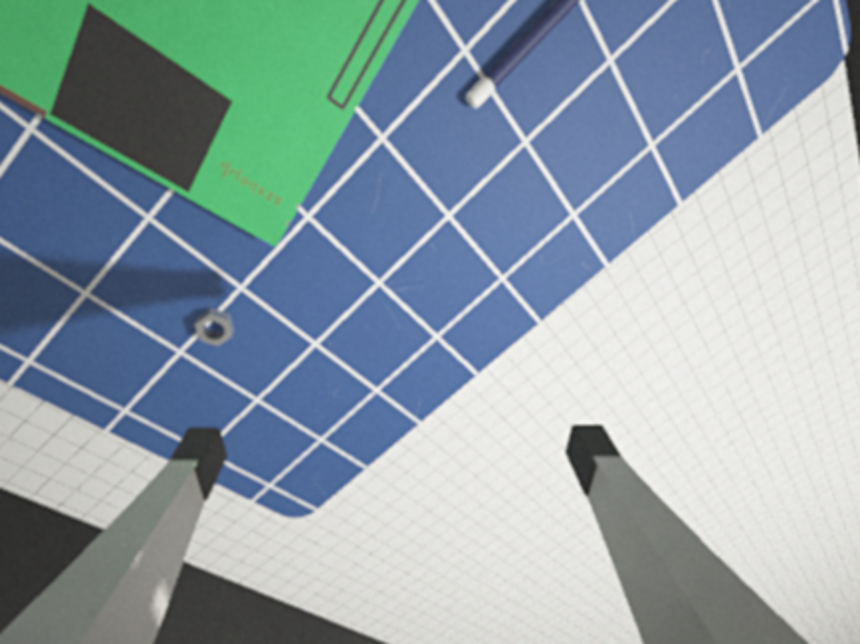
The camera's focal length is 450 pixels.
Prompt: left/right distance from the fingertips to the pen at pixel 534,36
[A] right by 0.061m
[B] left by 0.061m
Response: A

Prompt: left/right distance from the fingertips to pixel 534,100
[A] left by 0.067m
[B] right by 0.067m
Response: B

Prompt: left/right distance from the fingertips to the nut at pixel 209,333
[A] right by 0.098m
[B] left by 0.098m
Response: B

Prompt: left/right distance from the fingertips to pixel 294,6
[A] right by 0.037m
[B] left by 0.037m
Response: B

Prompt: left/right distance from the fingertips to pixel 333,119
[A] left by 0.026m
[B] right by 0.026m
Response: A

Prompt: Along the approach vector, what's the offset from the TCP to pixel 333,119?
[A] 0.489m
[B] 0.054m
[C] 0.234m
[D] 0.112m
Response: D

